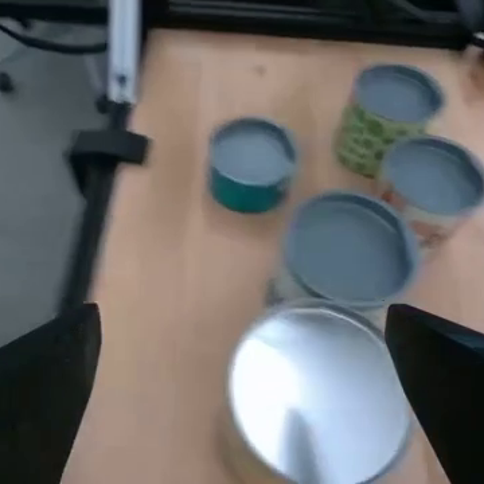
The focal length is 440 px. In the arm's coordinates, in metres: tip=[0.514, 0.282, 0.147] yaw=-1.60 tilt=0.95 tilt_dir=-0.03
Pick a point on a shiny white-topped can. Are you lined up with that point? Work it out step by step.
Shiny white-topped can: pixel (320, 390)
Going straight down, the gripper lands at: (239, 387)
Gap right in the image ≈ 0.029 m
Gap up in the image ≈ -0.001 m
Image right, in the arm's axes = (cos(yaw), sin(yaw)) = (cos(-1.60), sin(-1.60)) = (-0.029, -1.000)
Image up, in the arm's axes = (-sin(yaw), cos(yaw)) = (1.000, -0.029)
Move = gap right × image right + gap up × image up = 0.029 × (-0.029, -1.000) + (-0.001) × (1.000, -0.029) = (-0.002, -0.029) m
New position = tip + move = (0.514, 0.282) + (-0.002, -0.029) = (0.512, 0.253) m
Distance to move = √((-0.002)² + (-0.029)²) = 0.029 m
Lined up (within 0.02 m)? 0.029 ≥ 0.02, so no
